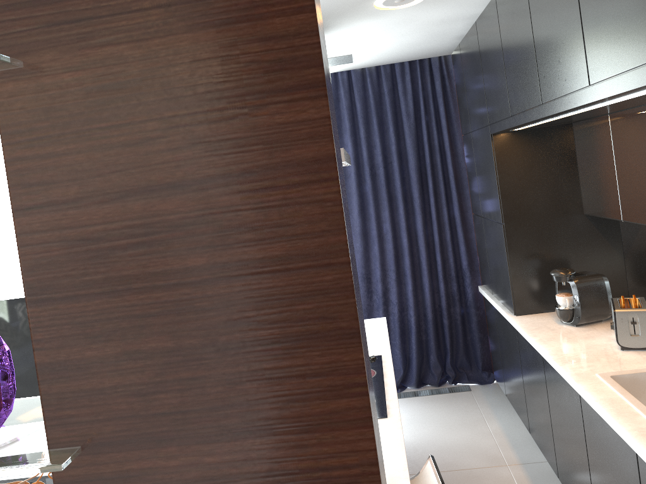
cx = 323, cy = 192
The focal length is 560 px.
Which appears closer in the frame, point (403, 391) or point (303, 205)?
point (303, 205)

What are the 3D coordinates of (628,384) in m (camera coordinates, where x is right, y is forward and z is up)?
(1.26, 2.31, -0.80)

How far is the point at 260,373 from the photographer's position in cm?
45

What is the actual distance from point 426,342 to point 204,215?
4255 millimetres

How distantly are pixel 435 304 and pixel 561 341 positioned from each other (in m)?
1.65

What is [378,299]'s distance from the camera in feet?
14.5

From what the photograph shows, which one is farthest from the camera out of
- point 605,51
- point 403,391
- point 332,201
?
point 403,391

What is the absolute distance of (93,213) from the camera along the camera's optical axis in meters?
0.46

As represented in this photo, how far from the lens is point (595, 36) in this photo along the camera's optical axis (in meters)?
1.75

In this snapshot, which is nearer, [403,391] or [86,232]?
[86,232]

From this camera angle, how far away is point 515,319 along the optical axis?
3.30 metres

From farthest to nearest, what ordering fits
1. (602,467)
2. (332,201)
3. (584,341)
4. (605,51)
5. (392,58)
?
(392,58) → (584,341) → (602,467) → (605,51) → (332,201)

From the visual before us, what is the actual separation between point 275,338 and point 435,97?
4.12 meters

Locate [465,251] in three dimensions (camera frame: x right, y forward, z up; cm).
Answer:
(110, 432, -46)

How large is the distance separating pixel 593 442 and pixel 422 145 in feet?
8.37

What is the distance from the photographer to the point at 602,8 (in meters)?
1.68

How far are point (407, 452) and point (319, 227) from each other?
3.41 metres

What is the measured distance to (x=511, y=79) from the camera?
2.73m

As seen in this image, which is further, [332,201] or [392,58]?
[392,58]

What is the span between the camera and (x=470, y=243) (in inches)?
172

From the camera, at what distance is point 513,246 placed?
3345 mm

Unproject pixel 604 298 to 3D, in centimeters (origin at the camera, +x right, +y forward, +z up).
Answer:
(151, 299, -57)

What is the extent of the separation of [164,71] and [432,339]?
420cm
